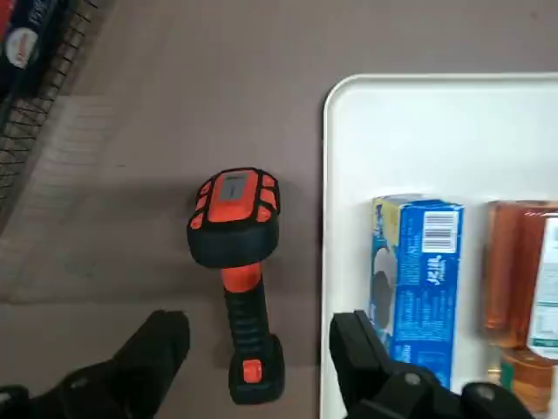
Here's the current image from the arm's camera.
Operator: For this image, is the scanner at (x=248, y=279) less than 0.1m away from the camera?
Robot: No
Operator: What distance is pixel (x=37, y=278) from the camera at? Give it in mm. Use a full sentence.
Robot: The distance from the camera to pixel (x=37, y=278) is 339mm.
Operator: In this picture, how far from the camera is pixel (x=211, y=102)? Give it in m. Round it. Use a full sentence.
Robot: Measured from the camera, pixel (x=211, y=102) is 0.31m away.
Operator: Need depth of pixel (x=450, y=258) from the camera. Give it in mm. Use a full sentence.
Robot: Pixel (x=450, y=258) sits 269mm from the camera.
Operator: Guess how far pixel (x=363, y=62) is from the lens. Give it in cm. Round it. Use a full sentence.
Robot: In this image, the depth of pixel (x=363, y=62) is roughly 30cm.
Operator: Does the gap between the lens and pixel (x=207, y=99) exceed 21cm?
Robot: Yes
